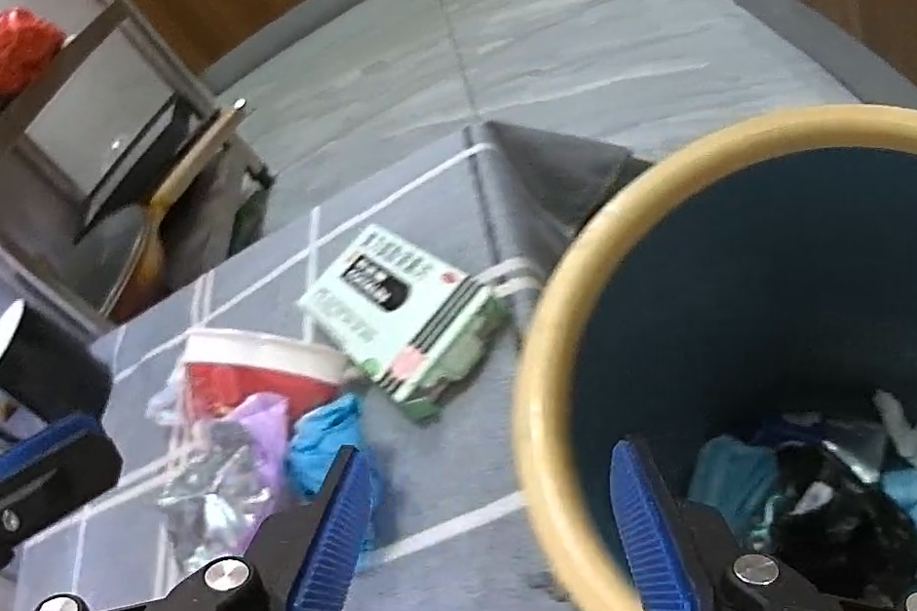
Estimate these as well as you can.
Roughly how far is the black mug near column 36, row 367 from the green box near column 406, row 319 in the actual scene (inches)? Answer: ~13.7 inches.
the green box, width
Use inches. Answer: ~2.9 inches.
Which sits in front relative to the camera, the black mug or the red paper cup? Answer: The red paper cup.
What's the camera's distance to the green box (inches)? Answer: ~11.9 inches.
